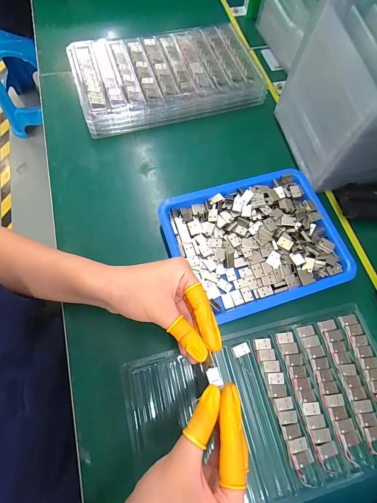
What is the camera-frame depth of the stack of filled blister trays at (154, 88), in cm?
44.5
